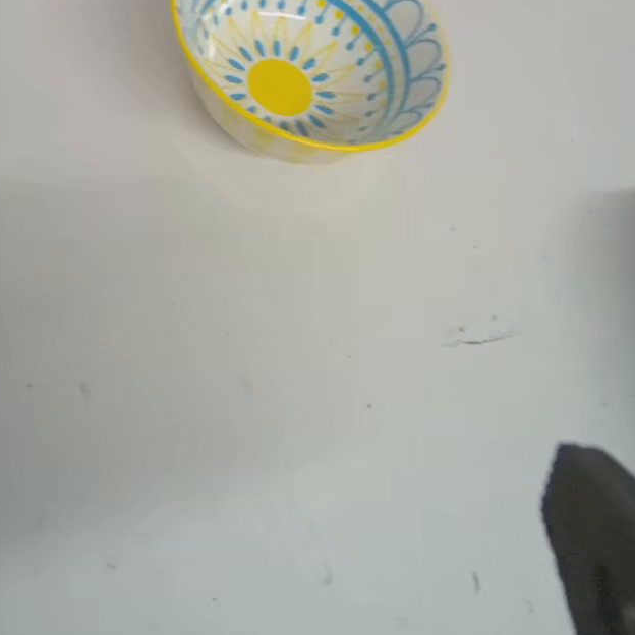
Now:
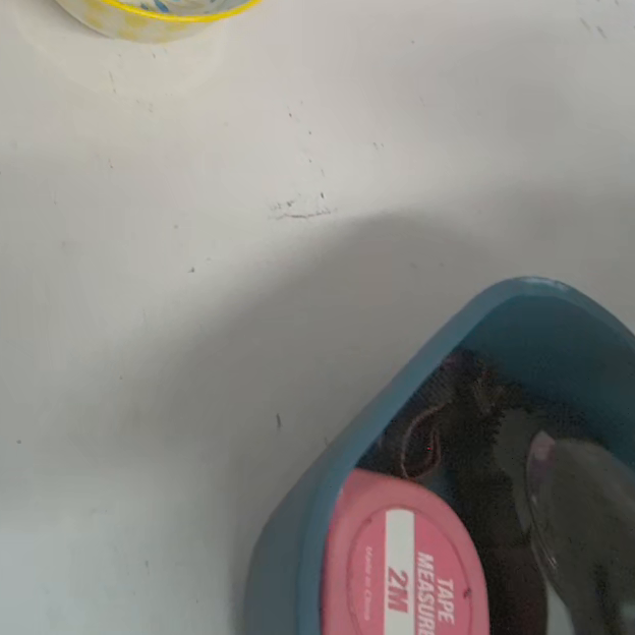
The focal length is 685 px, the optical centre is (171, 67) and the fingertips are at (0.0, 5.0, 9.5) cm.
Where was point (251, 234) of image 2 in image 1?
[427, 364]
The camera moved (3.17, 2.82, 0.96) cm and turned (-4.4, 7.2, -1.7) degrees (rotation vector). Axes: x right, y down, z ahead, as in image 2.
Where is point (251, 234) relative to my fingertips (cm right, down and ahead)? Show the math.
Same point in image 1: (427, 364)
Lens distortion: small
Corrected for the turn = (427, 364) rotated by (4.4, -7.2, 1.7) degrees = (319, 300)
Disparity in x = 319 - 251 = 68 px
Pixels from centre = 319 - 171 = 148 px
Depth = (focal length * move right - pixels from centre * move ahead) / disparity = (685 * 3.17 - 148 * 0.96) / 68 = (2171.45 - 142.08) / 68 = 2029.37 / 68 = 29.8 cm
Right of the camera: about 3.5 cm
Down from the camera: about 6.8 cm
Offset = (right, down, depth) - fingertips = (3.5, 6.8, 29.8) - (0.0, 5.0, 9.5) = (3.5, 1.8, 20.3) cm
Is that point where the fingertips would close? no
